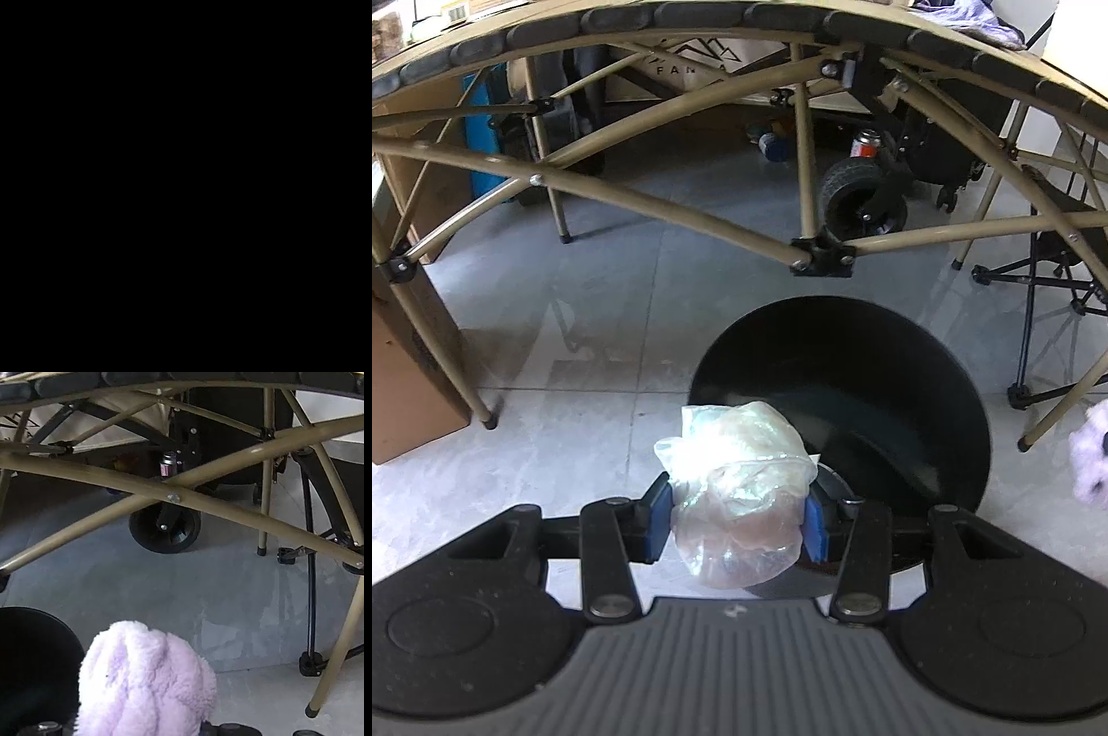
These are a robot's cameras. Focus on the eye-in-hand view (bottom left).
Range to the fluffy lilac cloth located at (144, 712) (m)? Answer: 0.091 m
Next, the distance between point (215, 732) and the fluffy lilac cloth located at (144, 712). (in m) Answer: 0.023 m
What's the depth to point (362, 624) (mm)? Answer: 655 mm
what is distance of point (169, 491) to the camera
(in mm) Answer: 268 mm
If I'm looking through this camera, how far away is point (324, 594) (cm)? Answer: 72.5 cm
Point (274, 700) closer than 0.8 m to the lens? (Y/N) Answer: Y
